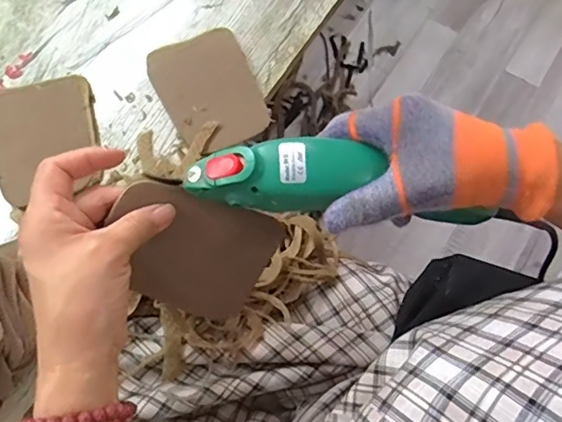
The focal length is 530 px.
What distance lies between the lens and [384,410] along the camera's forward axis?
0.27 metres

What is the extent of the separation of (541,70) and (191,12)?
0.91 m

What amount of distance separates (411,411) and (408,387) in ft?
0.04

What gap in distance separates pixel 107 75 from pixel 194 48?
0.288 ft

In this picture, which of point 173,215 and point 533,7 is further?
point 533,7

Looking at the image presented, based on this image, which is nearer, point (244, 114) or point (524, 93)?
point (244, 114)

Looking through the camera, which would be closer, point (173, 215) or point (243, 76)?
point (173, 215)

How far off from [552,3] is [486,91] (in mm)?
300

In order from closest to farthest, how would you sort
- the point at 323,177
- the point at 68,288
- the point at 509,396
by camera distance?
the point at 509,396 < the point at 68,288 < the point at 323,177

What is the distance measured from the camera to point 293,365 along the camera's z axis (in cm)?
44.1

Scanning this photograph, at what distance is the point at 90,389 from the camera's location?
0.28 metres

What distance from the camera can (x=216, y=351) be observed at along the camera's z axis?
432mm

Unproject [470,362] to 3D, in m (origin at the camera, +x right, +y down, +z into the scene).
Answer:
(0.094, 0.075, 0.263)

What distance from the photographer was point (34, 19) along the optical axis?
0.53m

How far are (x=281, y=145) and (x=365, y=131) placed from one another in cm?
5.3

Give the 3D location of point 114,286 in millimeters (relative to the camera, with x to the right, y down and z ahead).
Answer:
(-93, 42, 297)

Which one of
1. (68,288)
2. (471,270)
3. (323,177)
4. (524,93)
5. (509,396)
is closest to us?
(509,396)

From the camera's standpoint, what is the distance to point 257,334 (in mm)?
449

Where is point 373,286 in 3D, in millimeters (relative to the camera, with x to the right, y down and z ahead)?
(88, 72, 506)

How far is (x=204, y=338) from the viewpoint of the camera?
43.7 cm

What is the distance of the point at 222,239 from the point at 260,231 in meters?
0.03

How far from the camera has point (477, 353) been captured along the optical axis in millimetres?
267

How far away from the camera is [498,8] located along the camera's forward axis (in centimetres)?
123.7
